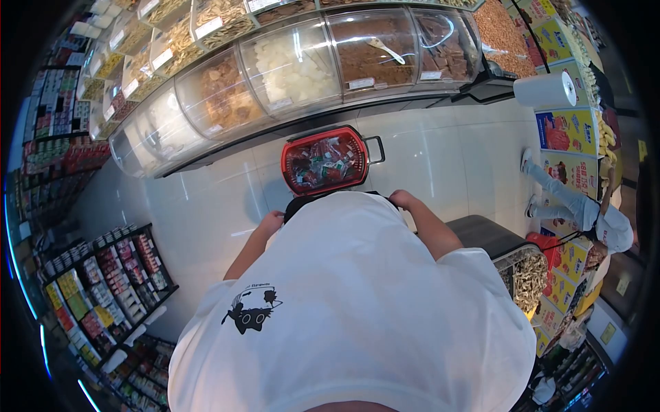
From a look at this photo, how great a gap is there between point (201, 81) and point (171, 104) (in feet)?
0.576

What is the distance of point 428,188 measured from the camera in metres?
1.453

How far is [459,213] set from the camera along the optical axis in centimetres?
149.2

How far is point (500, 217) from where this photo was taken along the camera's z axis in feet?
4.759

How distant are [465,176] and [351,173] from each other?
38.41 inches

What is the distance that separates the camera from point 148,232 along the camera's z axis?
5.386 ft

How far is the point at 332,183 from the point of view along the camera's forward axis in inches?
45.44

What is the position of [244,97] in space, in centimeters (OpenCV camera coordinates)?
(-37.0, -49.1, 77.7)

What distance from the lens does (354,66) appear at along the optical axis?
26.11 inches

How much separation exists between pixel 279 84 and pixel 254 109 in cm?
15.8

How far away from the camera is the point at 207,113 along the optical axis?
2.524ft

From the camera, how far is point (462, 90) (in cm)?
75.0

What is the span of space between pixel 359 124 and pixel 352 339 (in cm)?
141.3

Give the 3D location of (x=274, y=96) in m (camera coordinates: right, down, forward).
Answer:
(-0.226, -0.467, 0.761)

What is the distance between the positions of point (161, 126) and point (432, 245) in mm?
1190

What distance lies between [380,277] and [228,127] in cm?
83.9

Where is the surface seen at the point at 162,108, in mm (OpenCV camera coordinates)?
(-798, -485, 684)

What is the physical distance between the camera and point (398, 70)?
0.675 m
